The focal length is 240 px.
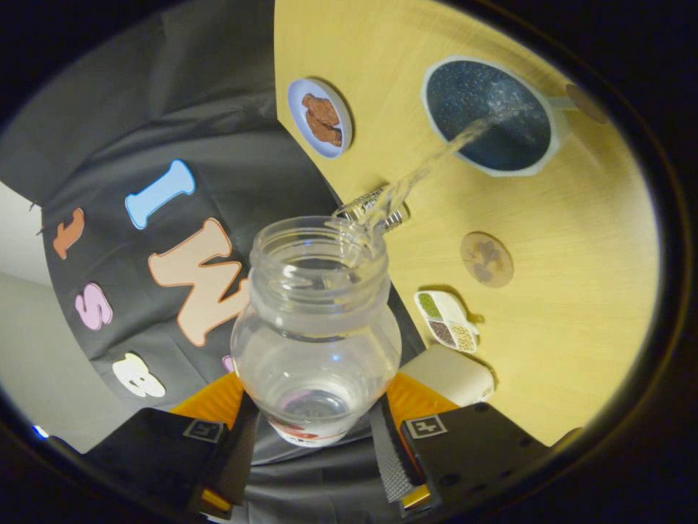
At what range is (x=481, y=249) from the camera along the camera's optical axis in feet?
0.859

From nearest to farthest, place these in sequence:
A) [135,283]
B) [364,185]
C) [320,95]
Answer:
[320,95] → [364,185] → [135,283]

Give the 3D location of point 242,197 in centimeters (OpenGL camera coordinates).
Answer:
(-32.0, 23.2, -65.5)

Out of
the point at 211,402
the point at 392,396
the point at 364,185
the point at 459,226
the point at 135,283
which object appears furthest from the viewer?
the point at 135,283

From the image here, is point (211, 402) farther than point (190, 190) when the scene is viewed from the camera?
No

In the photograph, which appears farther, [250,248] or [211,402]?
[250,248]

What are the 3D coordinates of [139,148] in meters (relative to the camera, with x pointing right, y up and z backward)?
(-0.810, 0.551, -0.562)

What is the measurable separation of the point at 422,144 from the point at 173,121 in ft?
3.185

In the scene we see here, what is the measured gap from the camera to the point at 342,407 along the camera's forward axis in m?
0.079

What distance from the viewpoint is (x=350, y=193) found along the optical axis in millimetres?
516

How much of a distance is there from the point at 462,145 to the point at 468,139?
0.035 ft

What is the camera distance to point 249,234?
66.3cm

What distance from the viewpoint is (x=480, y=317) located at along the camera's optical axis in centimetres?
32.6

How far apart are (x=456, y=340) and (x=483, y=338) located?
64mm

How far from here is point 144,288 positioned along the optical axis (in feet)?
1.887

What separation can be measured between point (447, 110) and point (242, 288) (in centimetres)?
69.1

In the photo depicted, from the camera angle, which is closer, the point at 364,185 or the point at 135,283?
the point at 364,185

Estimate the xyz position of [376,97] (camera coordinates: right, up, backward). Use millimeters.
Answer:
(46, 247, -240)

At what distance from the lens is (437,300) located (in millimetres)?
394

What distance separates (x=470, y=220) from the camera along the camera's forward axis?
0.844 ft

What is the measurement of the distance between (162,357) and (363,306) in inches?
34.48

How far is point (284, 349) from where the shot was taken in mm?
77

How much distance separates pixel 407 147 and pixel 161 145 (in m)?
0.900
